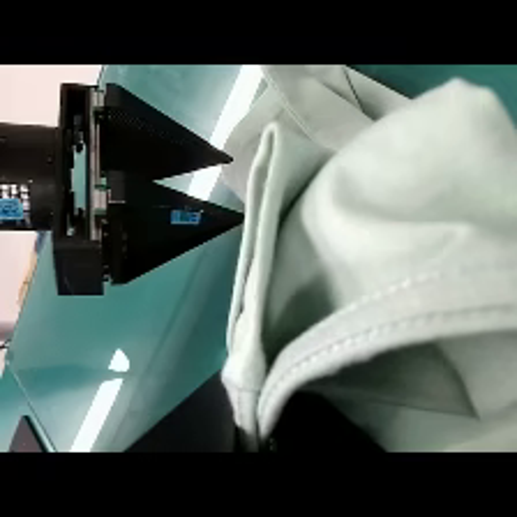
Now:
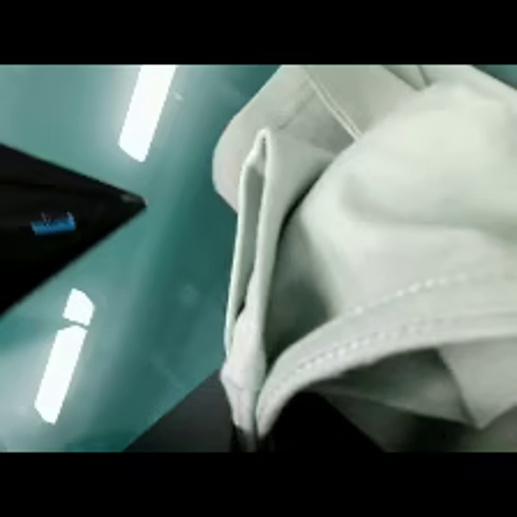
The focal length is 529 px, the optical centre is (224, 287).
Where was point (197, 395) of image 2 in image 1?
on the gripper
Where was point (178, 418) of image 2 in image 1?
on the gripper
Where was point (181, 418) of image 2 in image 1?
on the gripper
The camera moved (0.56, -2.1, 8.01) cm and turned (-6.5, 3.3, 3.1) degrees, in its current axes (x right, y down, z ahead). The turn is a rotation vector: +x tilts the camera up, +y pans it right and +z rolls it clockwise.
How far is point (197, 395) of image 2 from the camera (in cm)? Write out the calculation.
Match in image 1: it moves with the camera, so can't triangulate
Estimated depth ≈ 15.8 cm
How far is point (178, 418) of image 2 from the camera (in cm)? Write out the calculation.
Match in image 1: it moves with the camera, so can't triangulate
Estimated depth ≈ 14.4 cm
